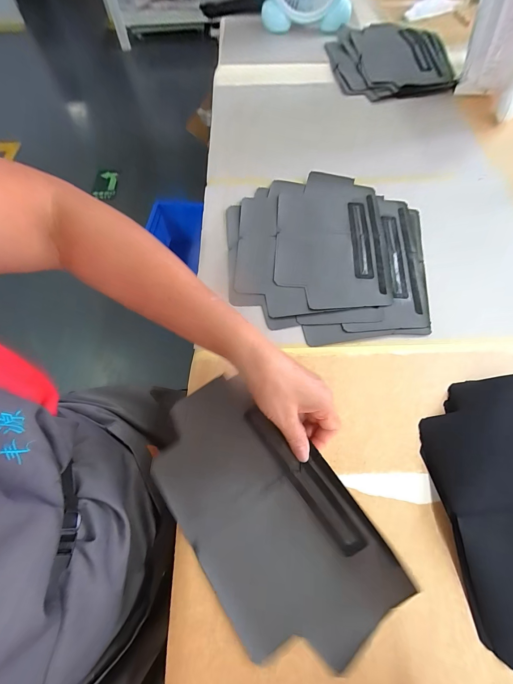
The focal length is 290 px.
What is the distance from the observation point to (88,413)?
39.5cm

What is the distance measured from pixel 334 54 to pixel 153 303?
887mm

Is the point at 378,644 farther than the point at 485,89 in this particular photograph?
No

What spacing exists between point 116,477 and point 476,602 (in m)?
0.379

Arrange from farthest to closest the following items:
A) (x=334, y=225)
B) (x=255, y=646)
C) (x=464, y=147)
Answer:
(x=464, y=147), (x=334, y=225), (x=255, y=646)

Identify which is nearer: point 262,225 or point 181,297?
point 181,297

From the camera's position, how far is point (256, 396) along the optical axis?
0.258 m

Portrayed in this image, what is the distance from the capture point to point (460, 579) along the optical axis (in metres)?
0.243

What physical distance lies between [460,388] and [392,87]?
2.288 ft

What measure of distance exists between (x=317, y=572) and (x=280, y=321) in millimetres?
299

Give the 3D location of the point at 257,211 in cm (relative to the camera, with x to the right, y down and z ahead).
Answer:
(0.3, -21.2, 53.9)

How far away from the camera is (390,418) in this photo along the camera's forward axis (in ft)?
1.102

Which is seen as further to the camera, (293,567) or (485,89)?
(485,89)

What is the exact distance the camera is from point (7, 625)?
5.61 inches

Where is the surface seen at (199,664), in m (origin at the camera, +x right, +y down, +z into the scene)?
(-0.050, 0.285, 0.210)

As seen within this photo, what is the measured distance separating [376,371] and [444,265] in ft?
1.034

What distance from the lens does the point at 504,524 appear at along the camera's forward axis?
254 mm

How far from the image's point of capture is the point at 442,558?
9.92 inches

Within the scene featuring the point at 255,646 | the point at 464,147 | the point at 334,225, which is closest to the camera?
the point at 255,646

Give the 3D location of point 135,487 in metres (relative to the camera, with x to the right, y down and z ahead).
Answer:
(-0.146, 0.180, 0.323)

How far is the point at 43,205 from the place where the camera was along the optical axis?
0.257 m

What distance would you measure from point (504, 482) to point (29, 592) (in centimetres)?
41.3

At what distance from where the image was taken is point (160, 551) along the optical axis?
32.2 cm
